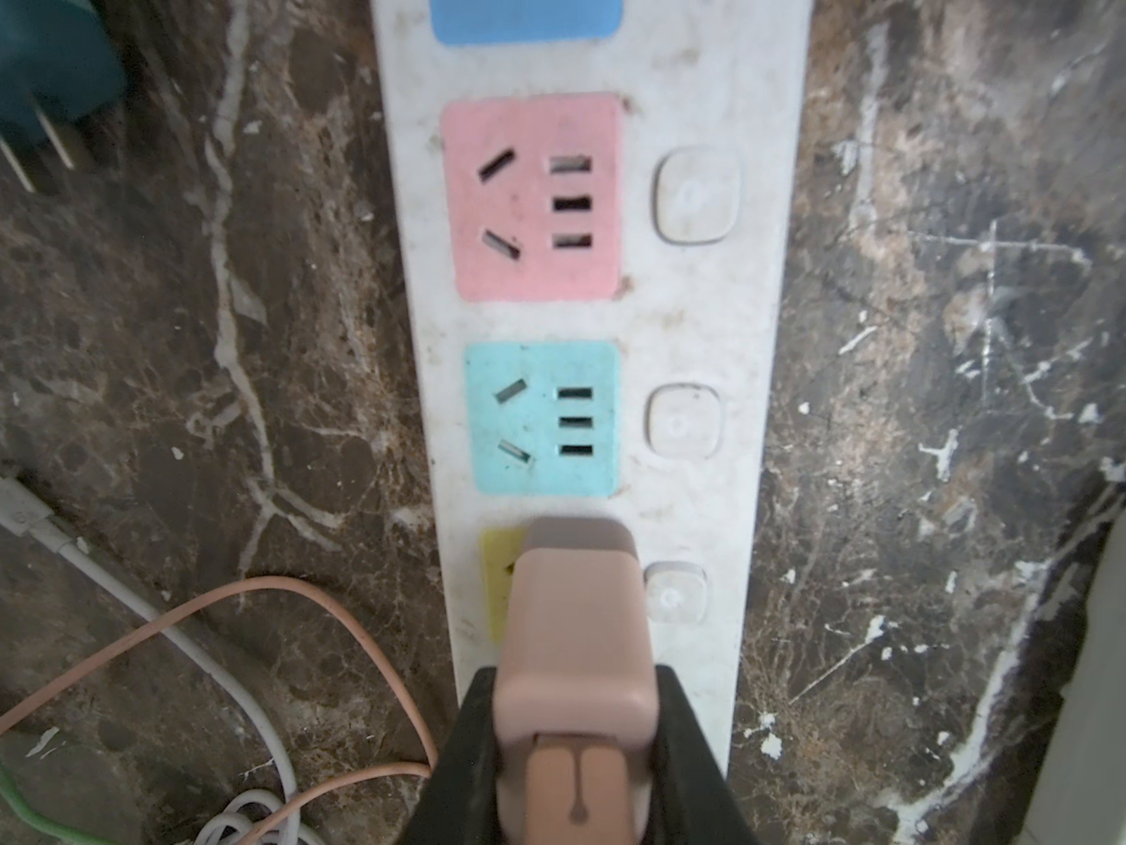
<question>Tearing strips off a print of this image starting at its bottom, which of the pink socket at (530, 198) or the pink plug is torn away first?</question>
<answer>The pink plug</answer>
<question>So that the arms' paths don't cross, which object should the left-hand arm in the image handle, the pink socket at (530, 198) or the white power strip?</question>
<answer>The pink socket</answer>
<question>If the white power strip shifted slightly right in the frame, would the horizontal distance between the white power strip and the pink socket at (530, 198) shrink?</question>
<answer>No</answer>
